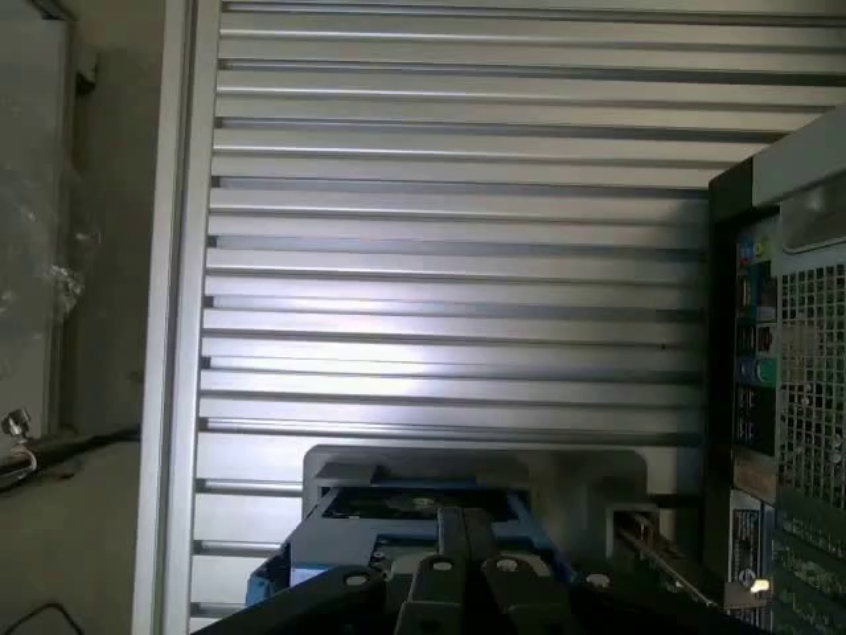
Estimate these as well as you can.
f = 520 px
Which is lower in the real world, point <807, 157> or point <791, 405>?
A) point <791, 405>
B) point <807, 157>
A) point <791, 405>
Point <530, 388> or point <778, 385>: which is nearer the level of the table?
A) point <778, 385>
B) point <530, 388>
B) point <530, 388>
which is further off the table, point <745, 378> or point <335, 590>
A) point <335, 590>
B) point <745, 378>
A) point <335, 590>
